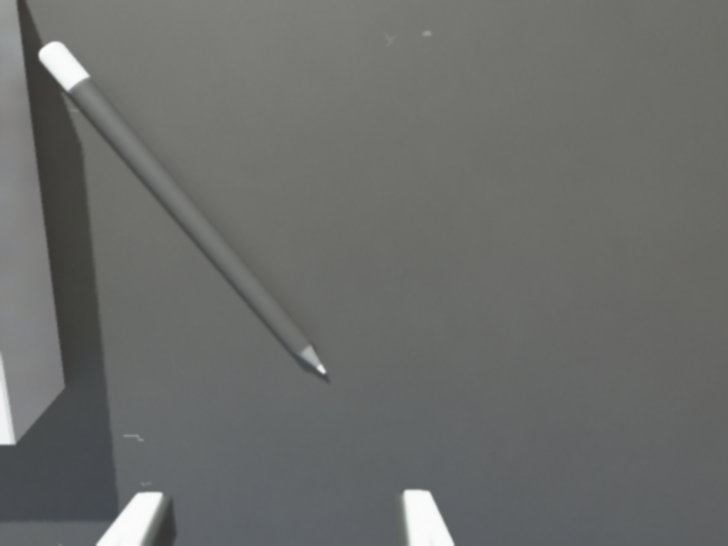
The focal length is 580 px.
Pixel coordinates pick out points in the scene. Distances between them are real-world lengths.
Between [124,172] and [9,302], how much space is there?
49mm

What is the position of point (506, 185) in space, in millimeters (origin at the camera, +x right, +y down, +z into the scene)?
(46, -28, 186)

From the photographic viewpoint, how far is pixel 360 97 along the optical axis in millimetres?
175

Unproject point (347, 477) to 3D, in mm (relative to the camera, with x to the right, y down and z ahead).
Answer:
(-6, 77, 216)

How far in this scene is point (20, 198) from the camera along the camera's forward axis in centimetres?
16.6

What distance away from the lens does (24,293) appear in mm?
170

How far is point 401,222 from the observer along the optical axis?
18.8 centimetres

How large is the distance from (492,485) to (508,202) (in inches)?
4.33

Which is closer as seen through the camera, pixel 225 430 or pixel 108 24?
pixel 108 24

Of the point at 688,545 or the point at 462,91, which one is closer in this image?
the point at 462,91

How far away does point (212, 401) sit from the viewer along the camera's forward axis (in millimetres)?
204

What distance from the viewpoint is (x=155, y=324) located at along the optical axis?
0.635ft

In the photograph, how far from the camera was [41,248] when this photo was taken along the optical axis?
179 millimetres

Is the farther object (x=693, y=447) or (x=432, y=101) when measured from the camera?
(x=693, y=447)

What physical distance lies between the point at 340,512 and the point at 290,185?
0.127 m

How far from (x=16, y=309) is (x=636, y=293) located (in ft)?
0.648

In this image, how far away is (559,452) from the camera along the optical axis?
0.219m
